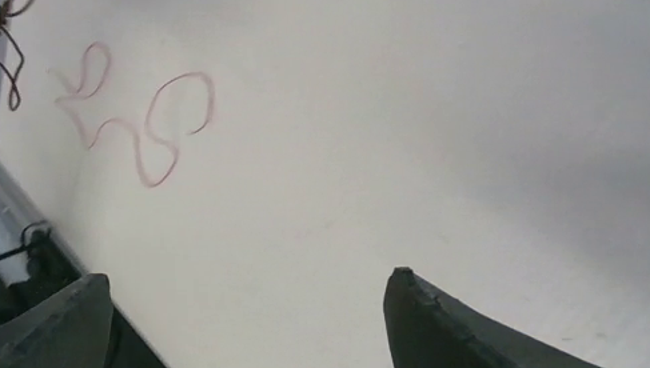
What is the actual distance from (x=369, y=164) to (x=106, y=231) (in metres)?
0.326

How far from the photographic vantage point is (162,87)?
0.495 m

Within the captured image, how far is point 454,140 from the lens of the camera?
1.134ft

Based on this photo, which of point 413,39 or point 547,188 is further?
point 413,39

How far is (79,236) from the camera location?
0.606m

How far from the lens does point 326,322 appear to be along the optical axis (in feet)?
1.358

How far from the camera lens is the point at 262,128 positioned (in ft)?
1.410

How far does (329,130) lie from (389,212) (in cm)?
7.0

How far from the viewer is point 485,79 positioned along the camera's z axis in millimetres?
333

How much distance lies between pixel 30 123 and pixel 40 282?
0.624 feet

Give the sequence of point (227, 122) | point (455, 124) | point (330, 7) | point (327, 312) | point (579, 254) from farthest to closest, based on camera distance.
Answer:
point (227, 122) > point (327, 312) > point (330, 7) > point (455, 124) > point (579, 254)

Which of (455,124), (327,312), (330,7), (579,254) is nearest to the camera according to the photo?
(579,254)

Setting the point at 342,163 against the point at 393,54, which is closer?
the point at 393,54

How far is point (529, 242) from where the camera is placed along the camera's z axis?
1.073ft

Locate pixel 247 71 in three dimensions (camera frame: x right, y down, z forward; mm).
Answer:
(-61, -86, 433)

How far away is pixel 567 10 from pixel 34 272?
626mm

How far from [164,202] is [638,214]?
0.365 meters

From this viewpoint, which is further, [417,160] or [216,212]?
[216,212]

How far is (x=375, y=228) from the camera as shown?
38.2cm

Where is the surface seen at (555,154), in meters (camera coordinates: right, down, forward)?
(0.117, -0.016, 0.315)

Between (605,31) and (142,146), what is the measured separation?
379 millimetres

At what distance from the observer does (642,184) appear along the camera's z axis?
294 mm

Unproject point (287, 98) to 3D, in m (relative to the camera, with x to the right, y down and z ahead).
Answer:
(-0.029, -0.062, 0.414)
